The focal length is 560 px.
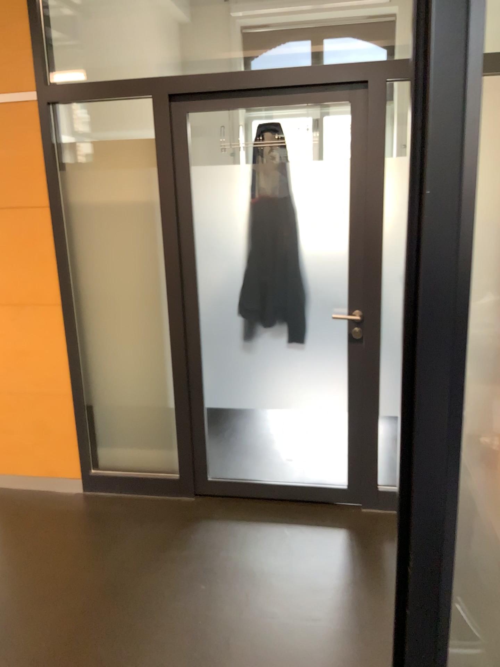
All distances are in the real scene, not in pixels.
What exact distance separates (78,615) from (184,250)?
1647 millimetres

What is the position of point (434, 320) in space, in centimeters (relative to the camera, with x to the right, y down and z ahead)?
(26, -1, 78)

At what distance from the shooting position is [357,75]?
240 centimetres

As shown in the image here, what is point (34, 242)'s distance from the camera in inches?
113

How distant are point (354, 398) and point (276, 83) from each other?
1.53 metres

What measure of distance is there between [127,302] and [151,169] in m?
0.70

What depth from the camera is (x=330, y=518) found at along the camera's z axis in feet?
9.23

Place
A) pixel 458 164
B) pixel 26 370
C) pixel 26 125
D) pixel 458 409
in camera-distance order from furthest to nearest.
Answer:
pixel 26 370, pixel 26 125, pixel 458 409, pixel 458 164

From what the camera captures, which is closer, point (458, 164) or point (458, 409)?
point (458, 164)

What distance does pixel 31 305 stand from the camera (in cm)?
296

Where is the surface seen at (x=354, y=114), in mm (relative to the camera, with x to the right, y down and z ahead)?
(466, -935, 2475)

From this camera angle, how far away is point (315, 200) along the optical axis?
2.63 metres

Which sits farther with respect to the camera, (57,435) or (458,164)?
(57,435)

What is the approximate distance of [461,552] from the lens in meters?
0.88

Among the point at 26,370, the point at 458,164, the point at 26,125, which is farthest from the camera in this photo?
the point at 26,370

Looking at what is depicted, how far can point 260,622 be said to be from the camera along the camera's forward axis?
7.02ft

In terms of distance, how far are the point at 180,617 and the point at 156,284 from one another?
5.08 feet

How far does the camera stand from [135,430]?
3.19 m

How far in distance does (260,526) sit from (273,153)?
1.82 m

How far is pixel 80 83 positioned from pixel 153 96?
41 centimetres

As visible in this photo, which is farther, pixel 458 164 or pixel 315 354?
pixel 315 354

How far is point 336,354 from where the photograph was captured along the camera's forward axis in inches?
109

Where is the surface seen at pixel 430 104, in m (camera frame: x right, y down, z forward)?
(0.24, -0.29, 0.73)
